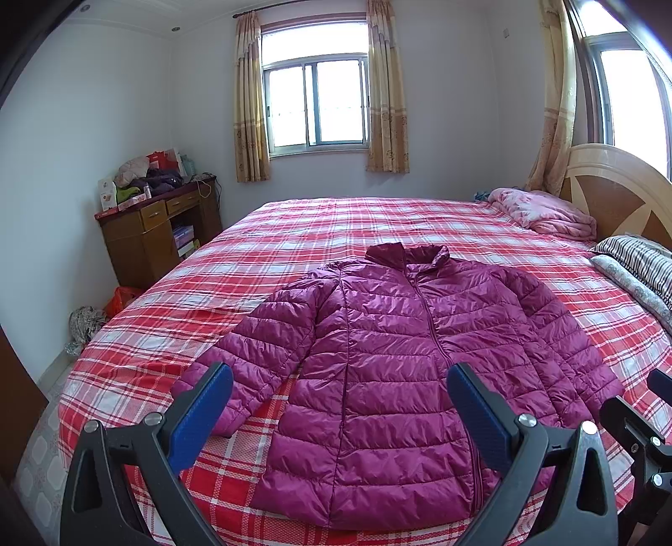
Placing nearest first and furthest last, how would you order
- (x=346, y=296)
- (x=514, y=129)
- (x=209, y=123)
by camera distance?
(x=346, y=296)
(x=514, y=129)
(x=209, y=123)

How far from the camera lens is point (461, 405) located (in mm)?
91

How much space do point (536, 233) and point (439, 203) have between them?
609 mm

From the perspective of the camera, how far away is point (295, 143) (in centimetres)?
224.0

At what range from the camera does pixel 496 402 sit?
74 millimetres

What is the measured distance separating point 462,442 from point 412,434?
6.2 centimetres

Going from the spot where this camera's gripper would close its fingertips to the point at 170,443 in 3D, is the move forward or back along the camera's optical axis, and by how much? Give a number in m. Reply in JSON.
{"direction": "back", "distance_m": 0.074}

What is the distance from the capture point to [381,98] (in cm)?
177.2

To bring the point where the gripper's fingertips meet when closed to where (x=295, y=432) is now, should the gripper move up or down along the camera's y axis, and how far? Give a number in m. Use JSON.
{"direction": "down", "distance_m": 0.133}

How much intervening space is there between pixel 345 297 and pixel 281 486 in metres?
0.335

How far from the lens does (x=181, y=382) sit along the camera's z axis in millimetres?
310

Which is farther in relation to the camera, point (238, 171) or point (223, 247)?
point (238, 171)

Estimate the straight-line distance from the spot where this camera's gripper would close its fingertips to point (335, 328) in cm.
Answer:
28.3

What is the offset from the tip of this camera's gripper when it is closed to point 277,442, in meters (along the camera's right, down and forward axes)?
(-0.070, 0.141, 0.125)

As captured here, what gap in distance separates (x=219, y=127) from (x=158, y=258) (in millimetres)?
1506

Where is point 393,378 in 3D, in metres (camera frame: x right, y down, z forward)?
(0.075, 0.120, 0.331)

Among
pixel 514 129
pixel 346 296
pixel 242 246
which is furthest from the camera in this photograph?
pixel 514 129

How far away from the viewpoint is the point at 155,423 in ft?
0.200

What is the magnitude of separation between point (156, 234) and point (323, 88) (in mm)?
1987

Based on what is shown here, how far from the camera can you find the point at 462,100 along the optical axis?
1.747 meters

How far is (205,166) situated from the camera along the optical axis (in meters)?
2.269

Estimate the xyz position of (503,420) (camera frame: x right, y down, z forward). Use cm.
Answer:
(5.4, 4.3, 6.4)

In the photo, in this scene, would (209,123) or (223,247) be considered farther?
(209,123)

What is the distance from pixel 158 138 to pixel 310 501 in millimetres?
3027

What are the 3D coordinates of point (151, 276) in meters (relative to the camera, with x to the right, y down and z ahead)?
(-1.392, -0.103, 1.569)

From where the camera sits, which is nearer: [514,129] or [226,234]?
[226,234]

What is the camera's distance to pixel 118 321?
495 mm
